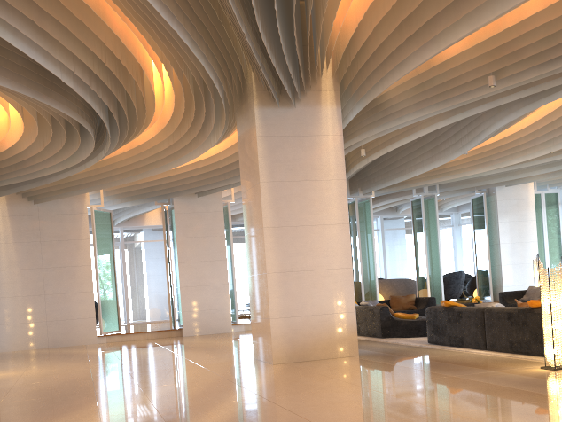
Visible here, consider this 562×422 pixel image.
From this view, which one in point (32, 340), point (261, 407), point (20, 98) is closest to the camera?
point (261, 407)

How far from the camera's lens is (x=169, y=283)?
20.7 meters

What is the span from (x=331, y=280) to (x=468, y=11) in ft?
14.5

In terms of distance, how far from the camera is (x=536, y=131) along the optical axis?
1609cm

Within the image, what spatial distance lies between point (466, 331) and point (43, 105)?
650cm

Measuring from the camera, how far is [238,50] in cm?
1013

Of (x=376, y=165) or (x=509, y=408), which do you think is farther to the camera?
(x=376, y=165)

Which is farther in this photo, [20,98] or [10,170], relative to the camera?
[10,170]

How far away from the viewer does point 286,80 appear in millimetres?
10188

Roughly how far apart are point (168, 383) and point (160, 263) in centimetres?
1847

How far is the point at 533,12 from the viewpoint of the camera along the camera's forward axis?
900 cm

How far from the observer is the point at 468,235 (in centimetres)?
2970

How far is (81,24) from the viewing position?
28.2 feet

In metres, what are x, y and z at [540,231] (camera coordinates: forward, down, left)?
(23.25, 0.61, -7.79)

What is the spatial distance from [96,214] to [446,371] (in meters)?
13.6

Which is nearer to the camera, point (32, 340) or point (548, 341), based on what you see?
point (548, 341)

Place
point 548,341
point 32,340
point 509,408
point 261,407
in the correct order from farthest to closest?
1. point 32,340
2. point 548,341
3. point 261,407
4. point 509,408

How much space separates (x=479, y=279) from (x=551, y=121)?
28.8 feet

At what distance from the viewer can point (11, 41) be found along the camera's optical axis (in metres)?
7.76

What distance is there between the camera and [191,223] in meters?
20.2

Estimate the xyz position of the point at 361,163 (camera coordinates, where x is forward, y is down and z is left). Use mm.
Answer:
(16883, -1004, -1716)

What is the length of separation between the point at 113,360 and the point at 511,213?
13.3 meters

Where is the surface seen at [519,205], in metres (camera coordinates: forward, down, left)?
(22.63, -0.18, -6.95)
